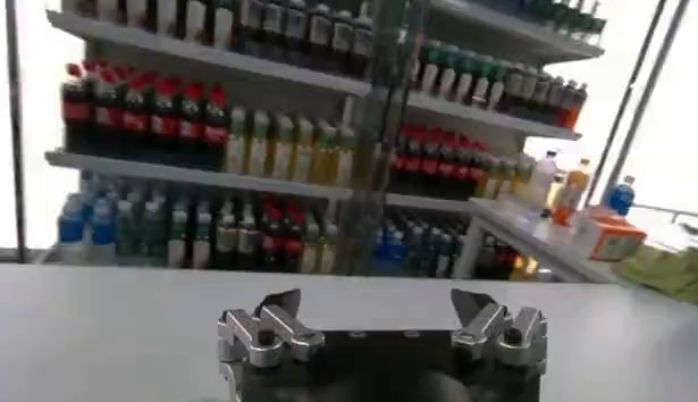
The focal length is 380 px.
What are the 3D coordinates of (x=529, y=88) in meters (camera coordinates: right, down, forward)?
(0.706, -0.442, 1.450)

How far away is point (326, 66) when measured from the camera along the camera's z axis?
4.043 feet

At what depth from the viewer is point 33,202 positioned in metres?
1.611

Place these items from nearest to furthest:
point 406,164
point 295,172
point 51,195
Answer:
point 295,172
point 406,164
point 51,195

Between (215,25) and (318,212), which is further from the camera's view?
(318,212)

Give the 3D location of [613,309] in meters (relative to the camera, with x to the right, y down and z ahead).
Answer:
(0.461, 0.189, 0.638)

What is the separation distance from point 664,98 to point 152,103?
297.1 centimetres

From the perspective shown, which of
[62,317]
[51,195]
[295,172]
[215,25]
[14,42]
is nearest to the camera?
[62,317]

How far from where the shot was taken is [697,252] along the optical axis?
79.9cm

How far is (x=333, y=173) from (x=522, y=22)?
906 mm

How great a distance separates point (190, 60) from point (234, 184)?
1.737 ft

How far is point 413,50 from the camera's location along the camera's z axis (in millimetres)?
1126

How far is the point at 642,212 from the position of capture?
2676 mm

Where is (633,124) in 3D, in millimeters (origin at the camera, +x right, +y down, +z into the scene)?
(1847, -497, 2381)

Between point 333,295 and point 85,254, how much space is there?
989 millimetres

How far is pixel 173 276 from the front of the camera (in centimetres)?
45.9

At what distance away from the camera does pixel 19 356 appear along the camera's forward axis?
0.306 metres

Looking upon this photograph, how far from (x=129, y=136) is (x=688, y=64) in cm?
317.8

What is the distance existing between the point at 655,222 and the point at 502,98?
213.3 centimetres

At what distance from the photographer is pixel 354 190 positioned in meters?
1.311

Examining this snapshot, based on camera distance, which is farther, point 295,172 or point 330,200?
point 330,200

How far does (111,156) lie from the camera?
3.531 feet

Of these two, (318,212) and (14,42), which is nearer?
(14,42)
